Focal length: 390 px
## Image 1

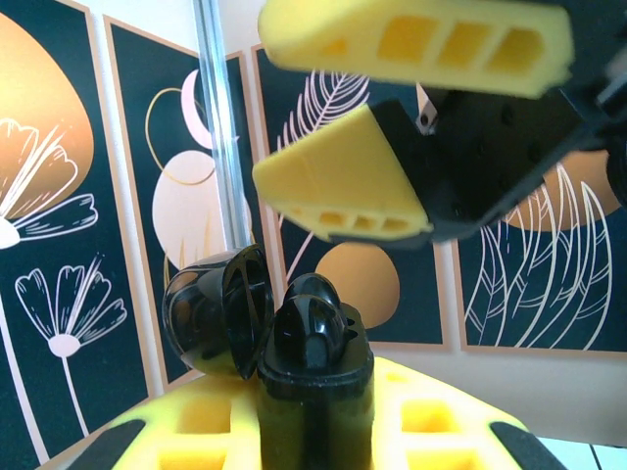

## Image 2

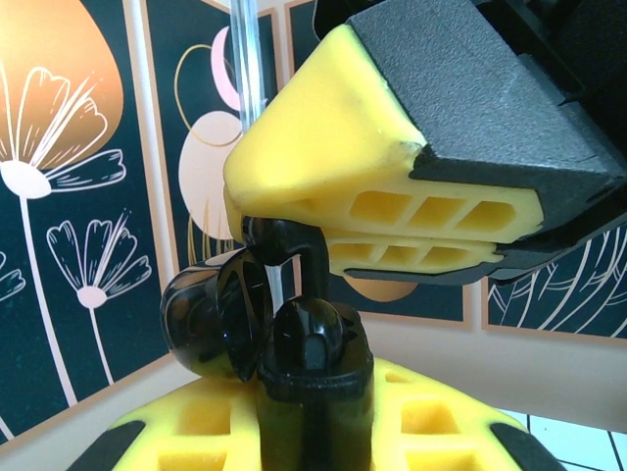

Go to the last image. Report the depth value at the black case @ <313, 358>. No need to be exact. approximately 0.06 m
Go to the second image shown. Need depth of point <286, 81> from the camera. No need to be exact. approximately 0.78 m
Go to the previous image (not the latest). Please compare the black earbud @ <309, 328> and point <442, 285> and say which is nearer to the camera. the black earbud @ <309, 328>
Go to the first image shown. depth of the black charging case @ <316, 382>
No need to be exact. approximately 0.06 m
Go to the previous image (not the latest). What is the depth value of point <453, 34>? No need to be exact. approximately 0.07 m
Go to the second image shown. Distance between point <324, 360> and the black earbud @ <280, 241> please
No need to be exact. approximately 0.03 m
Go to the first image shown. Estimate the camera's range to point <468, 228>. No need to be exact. approximately 0.15 m
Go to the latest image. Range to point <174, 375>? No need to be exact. approximately 0.66 m
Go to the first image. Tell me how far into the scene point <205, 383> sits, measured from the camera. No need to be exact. approximately 0.08 m
